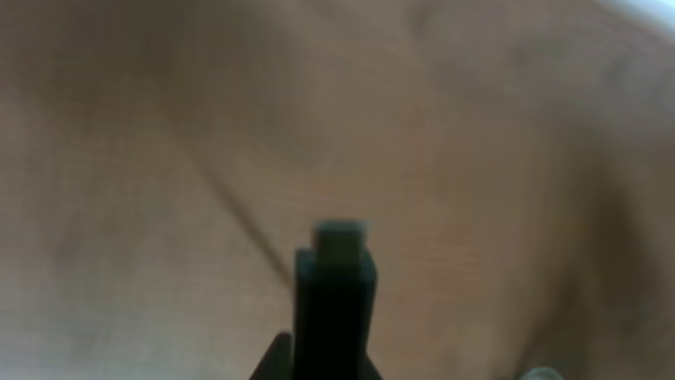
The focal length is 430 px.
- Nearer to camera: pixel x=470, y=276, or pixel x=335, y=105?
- Pixel x=335, y=105 is the nearer one.
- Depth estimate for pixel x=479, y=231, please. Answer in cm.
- About 34.9 cm from the camera.
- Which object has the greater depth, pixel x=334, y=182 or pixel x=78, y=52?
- It would be pixel x=334, y=182.
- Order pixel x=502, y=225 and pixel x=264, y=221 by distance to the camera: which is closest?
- It's pixel x=264, y=221.
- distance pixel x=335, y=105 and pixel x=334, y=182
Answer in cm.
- Just about 5.2 cm.
